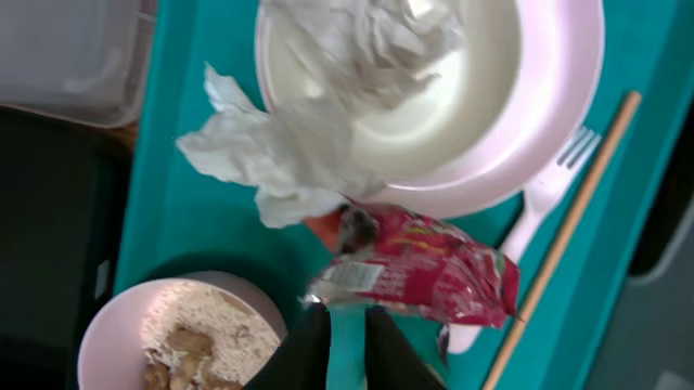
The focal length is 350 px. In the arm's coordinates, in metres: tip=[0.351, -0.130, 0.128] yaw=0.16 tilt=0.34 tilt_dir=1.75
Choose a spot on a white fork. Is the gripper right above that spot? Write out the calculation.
White fork: at (545, 189)
Where the gripper would land: (347, 225)
Gap right in the image ≈ 0.120 m
Gap up in the image ≈ 0.025 m
Image right, in the arm's axes = (cos(yaw), sin(yaw)) = (cos(0.16), sin(0.16)) = (0.987, 0.159)
Image up, in the arm's axes = (-sin(yaw), cos(yaw)) = (-0.159, 0.987)
Move = gap right × image right + gap up × image up = 0.120 × (0.987, 0.159) + 0.025 × (-0.159, 0.987) = (0.114, 0.044) m
New position = tip + move = (0.351, -0.130) + (0.114, 0.044) = (0.465, -0.086) m
Length of the move = √(0.114² + 0.044²) = 0.122 m
Lined up (within 0.02 m)? 0.122 ≥ 0.02, so no
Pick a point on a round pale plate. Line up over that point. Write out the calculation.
Round pale plate: at (500, 156)
Where the gripper would land: (347, 225)
Gap right in the image ≈ 0.090 m
Gap up in the image ≈ 0.044 m
Image right, in the arm's axes = (cos(yaw), sin(yaw)) = (cos(0.16), sin(0.16)) = (0.987, 0.159)
Image up, in the arm's axes = (-sin(yaw), cos(yaw)) = (-0.159, 0.987)
Move = gap right × image right + gap up × image up = 0.090 × (0.987, 0.159) + 0.044 × (-0.159, 0.987) = (0.082, 0.058) m
New position = tip + move = (0.351, -0.130) + (0.082, 0.058) = (0.433, -0.072) m
Length of the move = √(0.082² + 0.058²) = 0.100 m
Lined up before the move (within 0.02 m)? 0.100 ≥ 0.02, so no
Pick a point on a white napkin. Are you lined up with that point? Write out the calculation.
White napkin: at (280, 152)
Where the gripper would land: (347, 225)
Gap right in the image ≈ -0.028 m
Gap up in the image ≈ 0.045 m
Image right, in the arm's axes = (cos(yaw), sin(yaw)) = (cos(0.16), sin(0.16)) = (0.987, 0.159)
Image up, in the arm's axes = (-sin(yaw), cos(yaw)) = (-0.159, 0.987)
Move = gap right × image right + gap up × image up = -0.028 × (0.987, 0.159) + 0.045 × (-0.159, 0.987) = (-0.035, 0.040) m
New position = tip + move = (0.351, -0.130) + (-0.035, 0.040) = (0.316, -0.090) m
Length of the move = √((-0.035)² + 0.040²) = 0.053 m
Lined up (within 0.02 m)? 0.053 ≥ 0.02, so no
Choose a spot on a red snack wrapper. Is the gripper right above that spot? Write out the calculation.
Red snack wrapper: at (410, 265)
Where the gripper would land: (347, 225)
Gap right in the image ≈ 0.025 m
Gap up in the image ≈ 0.001 m
Image right, in the arm's axes = (cos(yaw), sin(yaw)) = (cos(0.16), sin(0.16)) = (0.987, 0.159)
Image up, in the arm's axes = (-sin(yaw), cos(yaw)) = (-0.159, 0.987)
Move = gap right × image right + gap up × image up = 0.025 × (0.987, 0.159) + 0.001 × (-0.159, 0.987) = (0.025, 0.005) m
New position = tip + move = (0.351, -0.130) + (0.025, 0.005) = (0.376, -0.125) m
Length of the move = √(0.025² + 0.005²) = 0.025 m
Lined up (within 0.02 m)? 0.025 ≥ 0.02, so no
